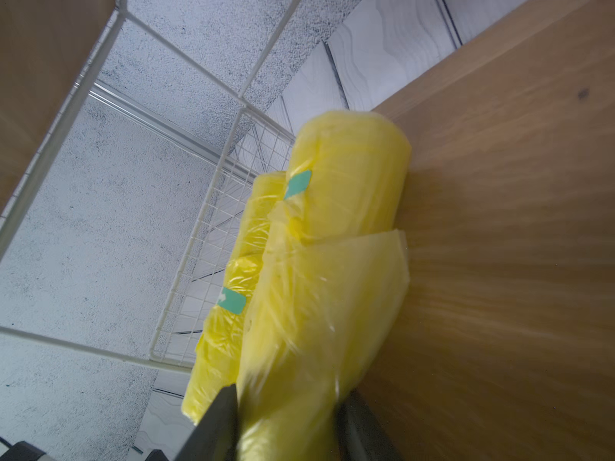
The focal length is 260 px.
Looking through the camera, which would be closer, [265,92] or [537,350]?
[537,350]

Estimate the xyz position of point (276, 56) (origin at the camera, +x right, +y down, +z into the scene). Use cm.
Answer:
(-4.9, -24.4, 40.1)

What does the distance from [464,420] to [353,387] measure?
0.103 ft

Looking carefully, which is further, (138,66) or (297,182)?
(138,66)

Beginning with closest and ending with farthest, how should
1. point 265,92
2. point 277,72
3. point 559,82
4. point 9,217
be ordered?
1. point 559,82
2. point 9,217
3. point 277,72
4. point 265,92

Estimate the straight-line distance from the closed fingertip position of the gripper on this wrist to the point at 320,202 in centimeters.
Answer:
6.6

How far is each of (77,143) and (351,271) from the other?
681mm

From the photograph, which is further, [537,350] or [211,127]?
[211,127]

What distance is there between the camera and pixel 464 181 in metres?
0.105

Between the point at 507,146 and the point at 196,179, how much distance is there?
0.654 m

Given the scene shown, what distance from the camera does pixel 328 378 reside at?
73 millimetres

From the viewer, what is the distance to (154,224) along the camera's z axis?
0.586 m

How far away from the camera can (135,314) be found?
557mm

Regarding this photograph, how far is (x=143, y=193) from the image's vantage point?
1.895 ft

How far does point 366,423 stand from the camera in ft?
0.227

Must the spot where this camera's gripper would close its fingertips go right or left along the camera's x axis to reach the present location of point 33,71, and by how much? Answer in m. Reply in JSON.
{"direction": "left", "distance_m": 0.126}

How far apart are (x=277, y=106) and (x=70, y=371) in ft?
2.145

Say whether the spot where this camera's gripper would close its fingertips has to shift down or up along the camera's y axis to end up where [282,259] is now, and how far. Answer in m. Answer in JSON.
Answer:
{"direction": "up", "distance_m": 0.046}

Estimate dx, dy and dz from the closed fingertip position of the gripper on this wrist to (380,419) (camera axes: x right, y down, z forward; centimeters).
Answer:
(3.3, 0.9, 0.1)

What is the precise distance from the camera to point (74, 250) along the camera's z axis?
0.505 metres

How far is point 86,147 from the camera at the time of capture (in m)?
0.523

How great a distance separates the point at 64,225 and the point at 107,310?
186 mm

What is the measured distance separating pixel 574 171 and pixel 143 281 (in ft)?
2.233

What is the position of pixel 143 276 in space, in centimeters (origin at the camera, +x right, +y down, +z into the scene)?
(-38.0, 9.9, 57.0)

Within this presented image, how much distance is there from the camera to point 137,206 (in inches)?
22.42

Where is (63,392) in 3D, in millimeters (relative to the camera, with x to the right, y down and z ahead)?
(-507, 313, 483)

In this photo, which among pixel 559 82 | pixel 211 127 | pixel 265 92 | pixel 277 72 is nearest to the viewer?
pixel 559 82
